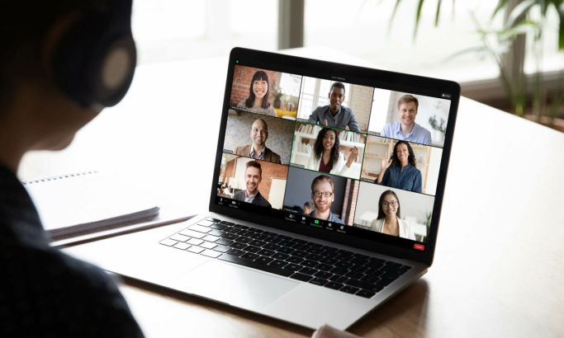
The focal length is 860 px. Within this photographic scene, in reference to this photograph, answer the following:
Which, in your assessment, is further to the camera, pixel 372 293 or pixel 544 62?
pixel 544 62

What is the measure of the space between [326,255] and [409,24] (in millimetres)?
2579

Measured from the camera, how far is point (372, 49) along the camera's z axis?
3.53 m

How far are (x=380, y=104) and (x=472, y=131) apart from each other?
60 cm

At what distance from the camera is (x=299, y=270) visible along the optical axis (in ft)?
3.60

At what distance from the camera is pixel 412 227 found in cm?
112

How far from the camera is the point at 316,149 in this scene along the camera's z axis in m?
1.18

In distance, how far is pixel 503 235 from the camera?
1.24 m

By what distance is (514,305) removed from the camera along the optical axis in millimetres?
1043

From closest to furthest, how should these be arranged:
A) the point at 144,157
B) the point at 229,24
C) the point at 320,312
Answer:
the point at 320,312
the point at 144,157
the point at 229,24

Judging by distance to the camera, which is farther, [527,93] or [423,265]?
[527,93]

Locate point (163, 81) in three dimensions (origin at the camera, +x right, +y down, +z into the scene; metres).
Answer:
(-0.28, -0.21, 2.03)

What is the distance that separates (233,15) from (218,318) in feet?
7.51

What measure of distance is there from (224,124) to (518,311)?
1.60ft

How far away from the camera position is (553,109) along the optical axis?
131 inches

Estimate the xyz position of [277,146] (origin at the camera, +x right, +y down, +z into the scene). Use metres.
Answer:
(-0.01, -0.03, 1.21)

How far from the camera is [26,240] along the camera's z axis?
0.58m

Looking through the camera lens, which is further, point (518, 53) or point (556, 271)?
point (518, 53)

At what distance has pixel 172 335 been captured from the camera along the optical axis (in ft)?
3.17

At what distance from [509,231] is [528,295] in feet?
0.66

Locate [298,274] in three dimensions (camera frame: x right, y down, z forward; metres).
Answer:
(0.02, 0.13, 1.09)

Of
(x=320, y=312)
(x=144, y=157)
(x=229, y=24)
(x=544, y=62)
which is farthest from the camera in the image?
(x=544, y=62)

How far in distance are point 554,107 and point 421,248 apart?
94.8 inches
